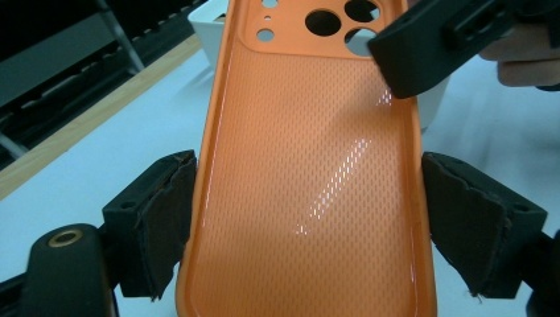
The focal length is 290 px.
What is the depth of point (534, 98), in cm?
28.2
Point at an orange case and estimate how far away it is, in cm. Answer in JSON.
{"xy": [308, 247], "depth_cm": 8.7}
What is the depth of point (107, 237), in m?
0.063
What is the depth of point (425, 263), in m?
0.081
